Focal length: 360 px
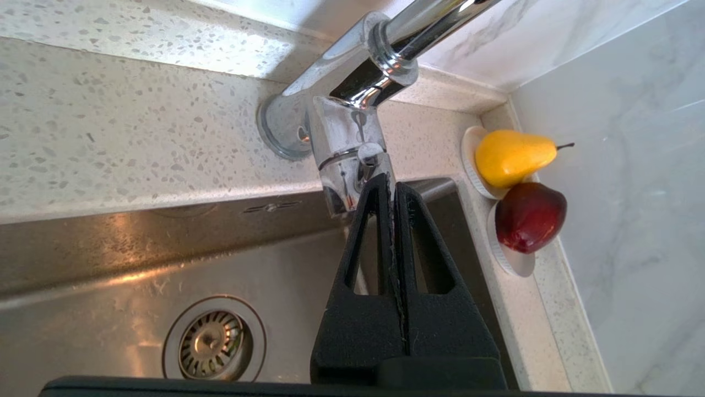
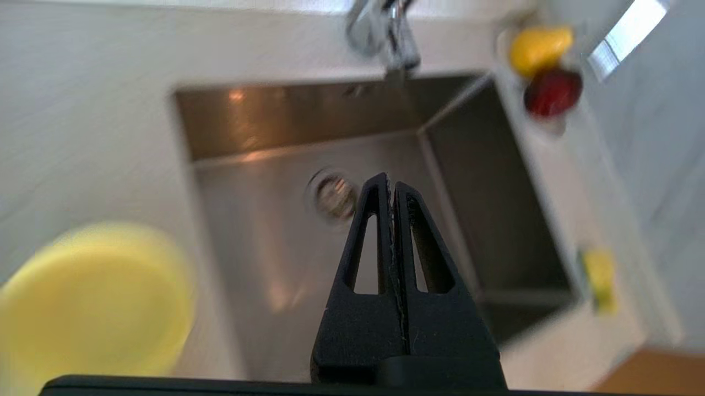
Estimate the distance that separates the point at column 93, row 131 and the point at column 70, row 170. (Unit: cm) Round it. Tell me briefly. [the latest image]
roughly 4 cm
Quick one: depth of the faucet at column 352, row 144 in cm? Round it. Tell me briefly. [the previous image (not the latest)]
Depth: 22 cm.
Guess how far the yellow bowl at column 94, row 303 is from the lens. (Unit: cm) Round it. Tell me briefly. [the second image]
25 cm or so.
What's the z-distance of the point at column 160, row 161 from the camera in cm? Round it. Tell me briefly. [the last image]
It's 30 cm away.
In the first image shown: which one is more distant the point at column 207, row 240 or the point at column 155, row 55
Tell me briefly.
Looks like the point at column 207, row 240.
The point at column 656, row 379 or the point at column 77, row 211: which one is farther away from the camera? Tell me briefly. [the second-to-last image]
The point at column 656, row 379 lies farther out.
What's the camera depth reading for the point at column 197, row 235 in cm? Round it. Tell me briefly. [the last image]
Looks like 30 cm.
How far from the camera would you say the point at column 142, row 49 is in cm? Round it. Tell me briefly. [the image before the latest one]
20 cm or so.
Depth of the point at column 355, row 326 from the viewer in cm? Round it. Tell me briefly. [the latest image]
About 8 cm from the camera.
